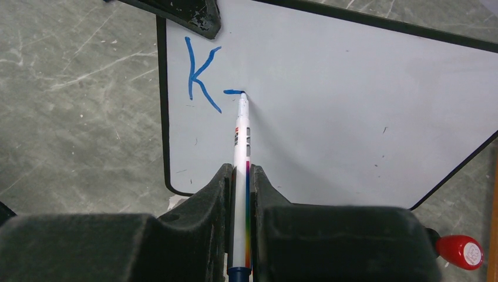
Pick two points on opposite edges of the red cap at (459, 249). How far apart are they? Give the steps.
True size ≈ 3.4 cm
Endpoints: (454, 264), (465, 236)
Apparent size = sqrt((465 - 454)^2 + (264 - 236)^2) = 30 px
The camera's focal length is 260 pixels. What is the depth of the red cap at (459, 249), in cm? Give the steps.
Distance from the camera = focal length * true size / apparent size = 260 * 3.4 / 30 = 29.5 cm
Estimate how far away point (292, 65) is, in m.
0.18
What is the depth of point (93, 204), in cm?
28.3
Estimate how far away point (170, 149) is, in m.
0.24
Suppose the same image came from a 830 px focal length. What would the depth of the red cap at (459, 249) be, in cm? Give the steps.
Distance from the camera = focal length * true size / apparent size = 830 * 3.4 / 30 = 94.1 cm
